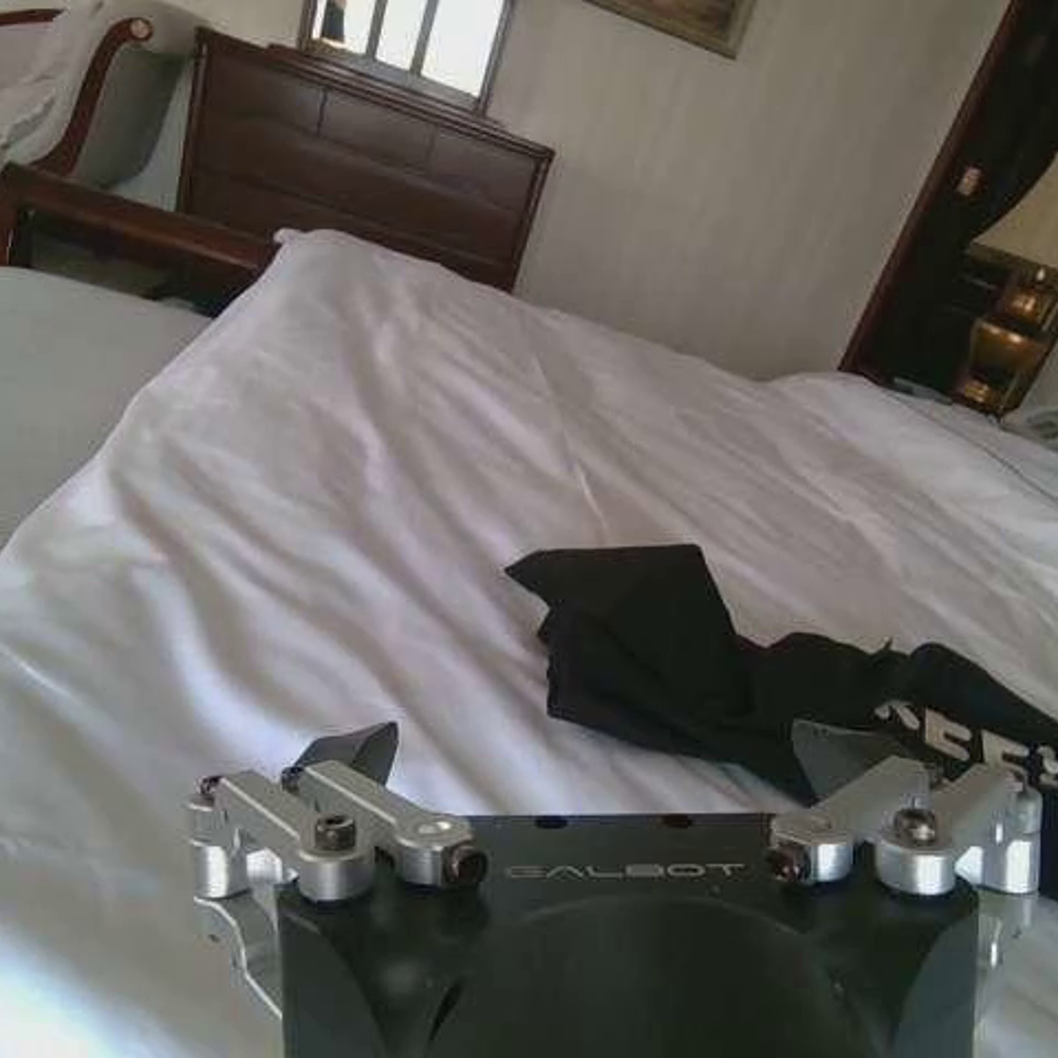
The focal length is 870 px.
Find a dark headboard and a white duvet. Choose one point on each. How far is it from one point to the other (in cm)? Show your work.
Dark headboard: pixel (298, 142), depth ≈ 277.4 cm
White duvet: pixel (265, 574), depth ≈ 52.1 cm
Difference across the image ≈ 145.0 cm
Depth difference = 277.4 - 52.1 = 225.3 cm
Straight-line distance = sqrt(difference across the image^2 + depth difference^2) = sqrt(145.0^2 + 225.3^2) = 267.9 cm
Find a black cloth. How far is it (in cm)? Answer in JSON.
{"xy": [651, 666], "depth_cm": 53.2}
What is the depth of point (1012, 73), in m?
3.232
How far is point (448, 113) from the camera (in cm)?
280.8
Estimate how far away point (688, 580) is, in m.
0.595
